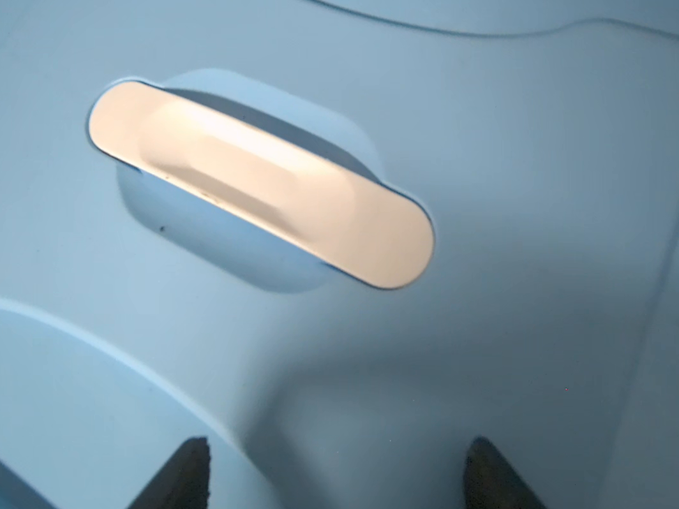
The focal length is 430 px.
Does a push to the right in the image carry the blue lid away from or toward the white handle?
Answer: away from
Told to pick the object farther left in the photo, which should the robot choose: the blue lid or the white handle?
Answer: the white handle
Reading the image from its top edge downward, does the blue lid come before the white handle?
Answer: yes
